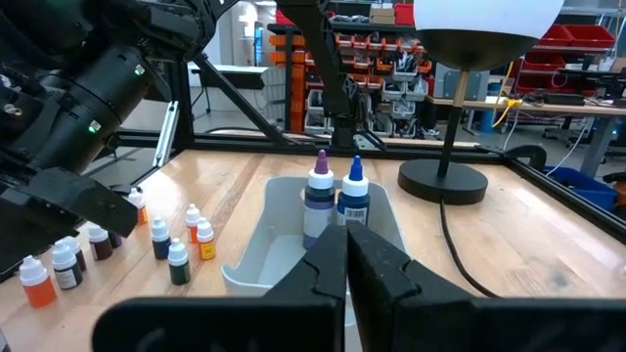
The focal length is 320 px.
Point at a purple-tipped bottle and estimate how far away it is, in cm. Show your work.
Pixel: (320, 187)
Edges: (304, 199), (333, 200)
Apparent size = √((333 - 304)² + (200 - 199)²) = 29 px
Physical size ≈ 3.2 cm
Distance = focal length · physical size / apparent size = 320 · 3.2 / 29 = 35.3 cm
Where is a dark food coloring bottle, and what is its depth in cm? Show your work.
Pixel: (177, 257)
Edges: (176, 238), (181, 285)
Apparent size = √((181 - 176)² + (285 - 238)²) = 47 px
Physical size ≈ 4.8 cm
Distance = focal length · physical size / apparent size = 320 · 4.8 / 47 = 32.7 cm
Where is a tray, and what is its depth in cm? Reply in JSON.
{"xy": [275, 250], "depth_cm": 37.0}
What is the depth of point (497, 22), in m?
0.400
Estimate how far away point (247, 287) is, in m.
0.210
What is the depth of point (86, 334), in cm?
26.1
